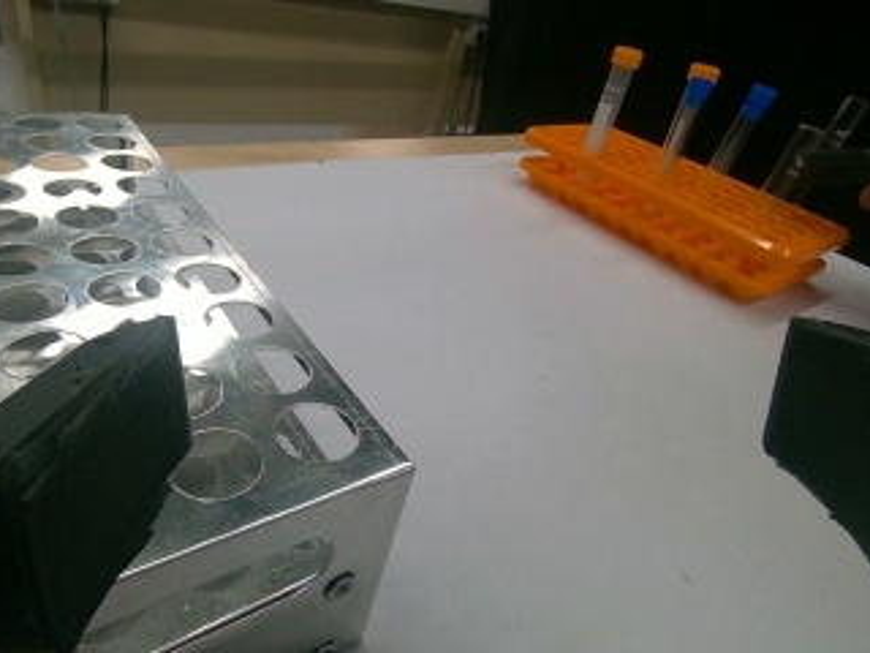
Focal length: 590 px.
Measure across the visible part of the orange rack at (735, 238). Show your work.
Real size ≈ 23.5 cm
Opposite edges: (540, 155), (813, 272)
Size in pixels = √((813 − 540)² + (272 − 155)²) = 297 px
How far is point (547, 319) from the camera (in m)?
0.347
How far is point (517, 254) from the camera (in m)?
0.412
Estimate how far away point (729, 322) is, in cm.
39.2
